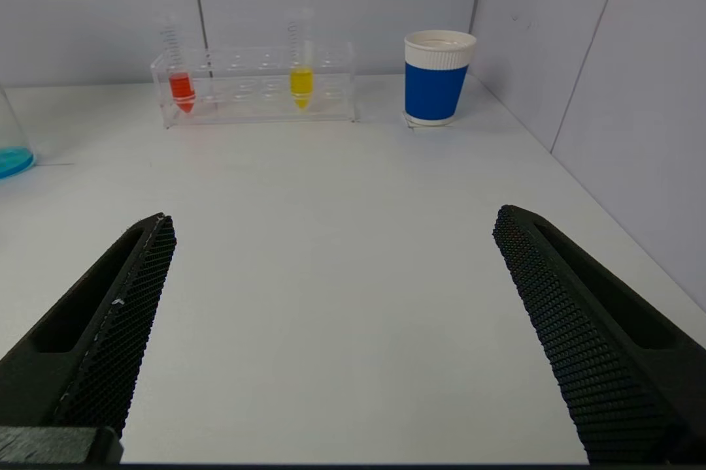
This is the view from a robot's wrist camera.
(1) Measure longest side of the blue paper cup. In cm, please. Round it. Leave out the unit.
Solution: 11
(2) Do you know how wide the blue paper cup is? In cm, please. Round it. Leave out the unit.
Solution: 6
